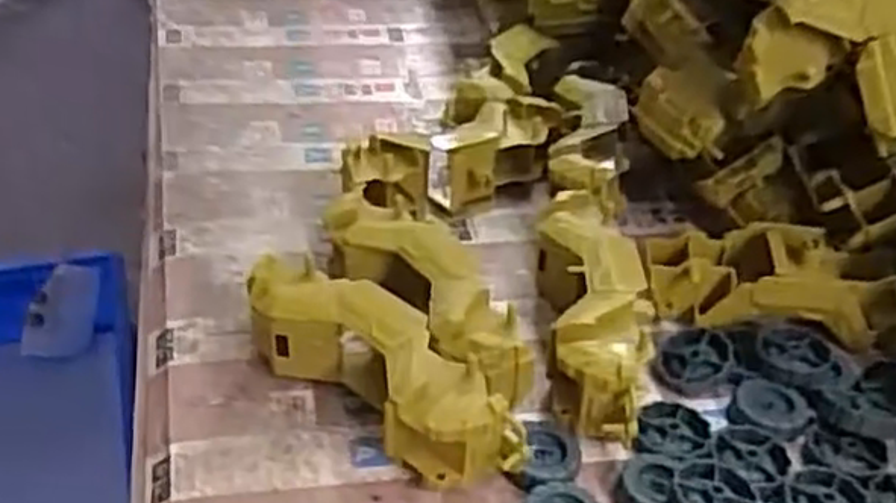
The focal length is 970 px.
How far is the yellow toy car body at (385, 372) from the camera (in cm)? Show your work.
Edges: (249, 275), (512, 463)
True size ≈ 16.5 cm
Apparent size = √((512 - 249)² + (463 - 275)²) = 323 px
Distance = focal length × true size / apparent size = 970 × 16.5 / 323 = 49.6 cm
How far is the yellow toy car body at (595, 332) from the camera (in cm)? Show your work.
Edges: (580, 191), (614, 442)
True size ≈ 13.9 cm
Apparent size = √((614 - 580)² + (442 - 191)²) = 253 px
Distance = focal length × true size / apparent size = 970 × 13.9 / 253 = 53.3 cm
